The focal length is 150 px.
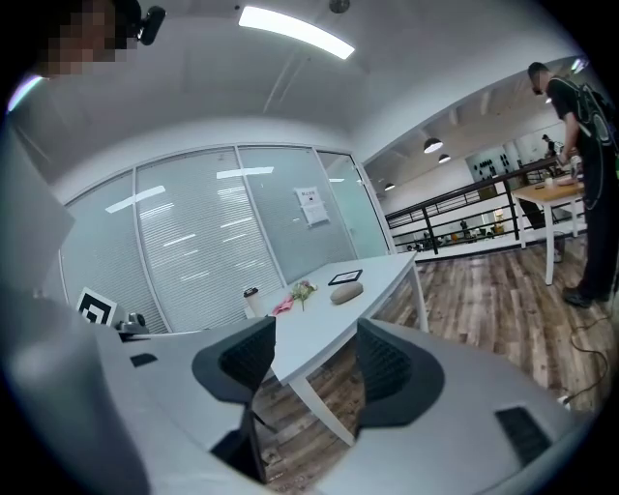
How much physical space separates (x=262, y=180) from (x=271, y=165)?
0.246 meters

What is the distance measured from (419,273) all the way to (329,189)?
1916mm

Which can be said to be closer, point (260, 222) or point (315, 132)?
point (260, 222)

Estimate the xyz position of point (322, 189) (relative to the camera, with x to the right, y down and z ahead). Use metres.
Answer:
(0.142, -0.771, 1.878)

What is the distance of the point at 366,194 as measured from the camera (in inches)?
96.70

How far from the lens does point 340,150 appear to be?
2252 mm

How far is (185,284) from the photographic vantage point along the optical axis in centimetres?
94.0

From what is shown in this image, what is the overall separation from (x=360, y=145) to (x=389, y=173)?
2586 millimetres

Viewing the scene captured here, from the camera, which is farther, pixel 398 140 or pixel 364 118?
pixel 364 118

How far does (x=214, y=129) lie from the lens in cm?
123.5

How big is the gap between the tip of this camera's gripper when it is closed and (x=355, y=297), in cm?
59.4

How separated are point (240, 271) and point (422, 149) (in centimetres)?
525.7

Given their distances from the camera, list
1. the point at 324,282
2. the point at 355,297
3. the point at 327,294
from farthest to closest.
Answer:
the point at 324,282 > the point at 327,294 > the point at 355,297

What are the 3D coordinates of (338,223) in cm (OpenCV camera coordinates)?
(36.4, -31.7, 192.8)

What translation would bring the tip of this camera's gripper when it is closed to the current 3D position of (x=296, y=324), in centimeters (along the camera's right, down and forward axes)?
(-6.1, 28.5, 49.0)

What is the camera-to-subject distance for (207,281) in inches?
40.99

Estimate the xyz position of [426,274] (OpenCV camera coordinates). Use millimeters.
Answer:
(1741, 408, 1882)

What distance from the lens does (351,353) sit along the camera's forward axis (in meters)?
1.183

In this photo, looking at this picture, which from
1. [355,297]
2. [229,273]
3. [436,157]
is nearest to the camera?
[355,297]

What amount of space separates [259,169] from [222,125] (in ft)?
2.648

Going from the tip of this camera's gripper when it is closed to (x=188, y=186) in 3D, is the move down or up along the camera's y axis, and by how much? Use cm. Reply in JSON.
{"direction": "up", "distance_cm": 61.9}

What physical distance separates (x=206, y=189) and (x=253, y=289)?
1079mm

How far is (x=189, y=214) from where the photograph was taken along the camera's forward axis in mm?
1036

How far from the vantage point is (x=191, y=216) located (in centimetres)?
104.4

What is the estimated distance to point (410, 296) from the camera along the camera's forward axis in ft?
5.159

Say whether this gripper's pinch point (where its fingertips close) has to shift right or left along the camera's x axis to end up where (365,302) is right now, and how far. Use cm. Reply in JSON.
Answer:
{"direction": "right", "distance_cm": 22.4}

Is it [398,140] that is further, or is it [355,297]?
[398,140]
